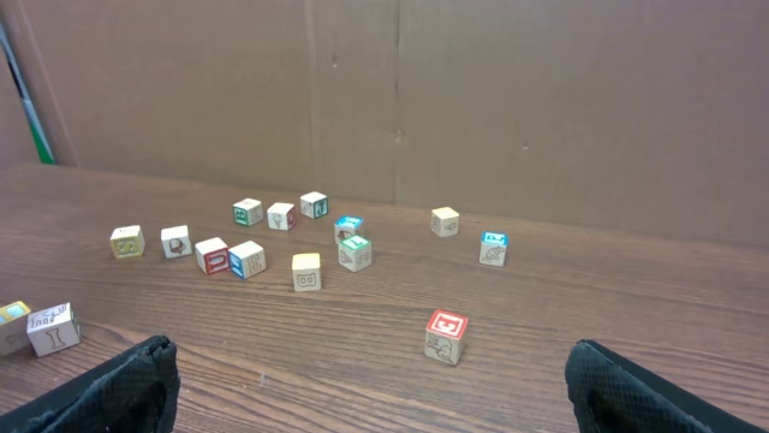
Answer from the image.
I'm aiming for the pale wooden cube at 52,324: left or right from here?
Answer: Left.
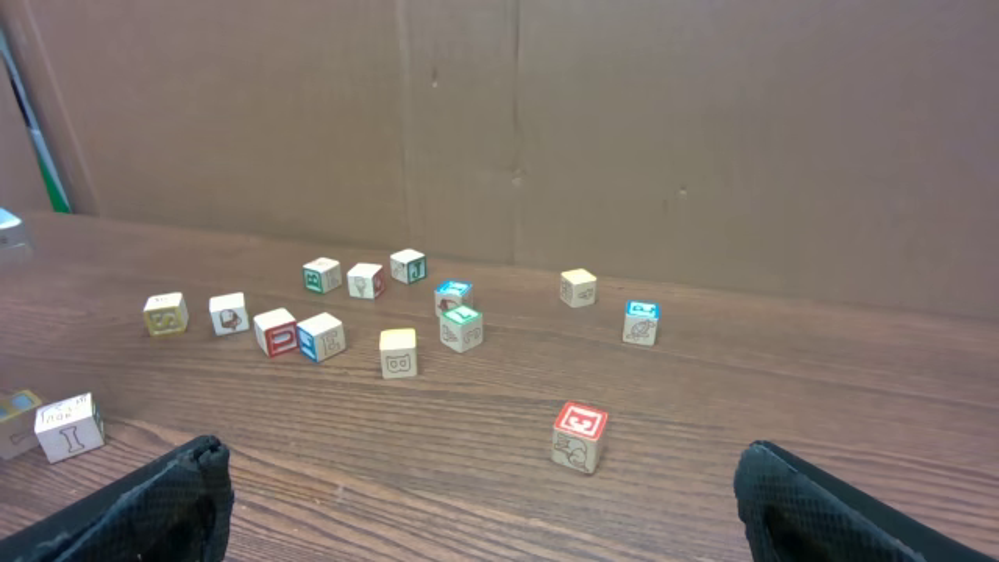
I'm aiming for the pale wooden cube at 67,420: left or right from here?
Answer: Left.
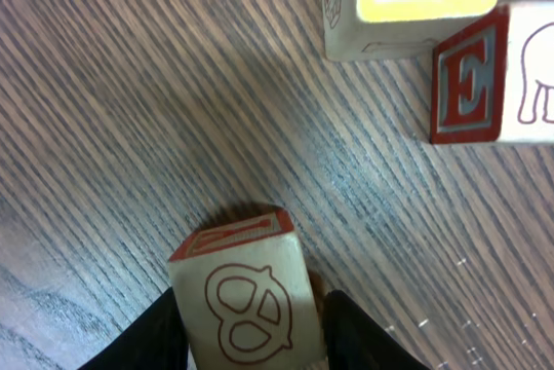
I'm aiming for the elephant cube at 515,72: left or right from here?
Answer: Right.
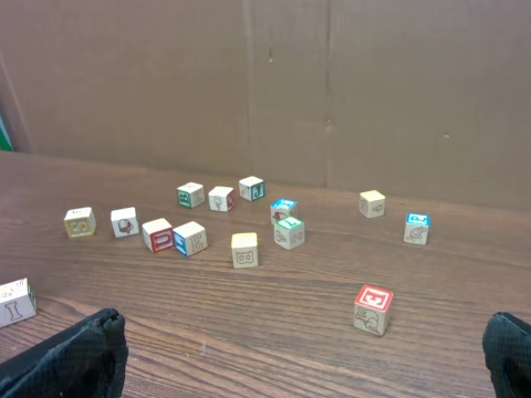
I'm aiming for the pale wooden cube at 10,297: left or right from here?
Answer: Left.
